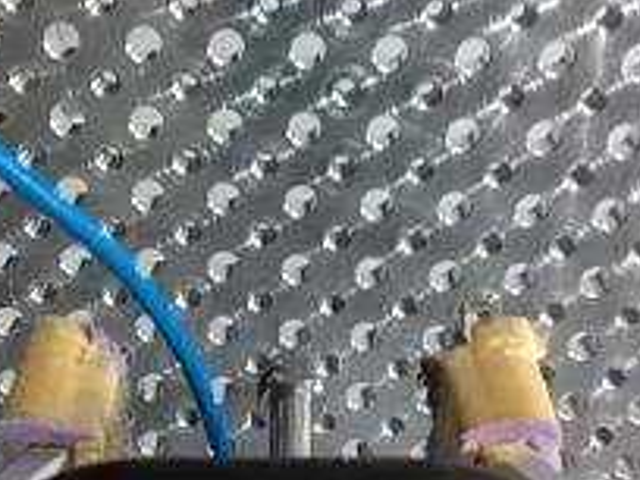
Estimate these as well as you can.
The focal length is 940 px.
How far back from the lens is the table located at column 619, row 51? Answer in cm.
~23.0 centimeters
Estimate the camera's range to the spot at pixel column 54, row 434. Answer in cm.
~11.6 centimeters
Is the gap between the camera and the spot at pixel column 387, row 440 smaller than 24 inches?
yep
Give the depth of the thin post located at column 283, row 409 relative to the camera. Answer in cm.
~25.9 centimeters
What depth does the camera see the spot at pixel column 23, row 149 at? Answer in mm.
~236 millimeters
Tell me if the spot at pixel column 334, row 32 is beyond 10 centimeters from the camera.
yep
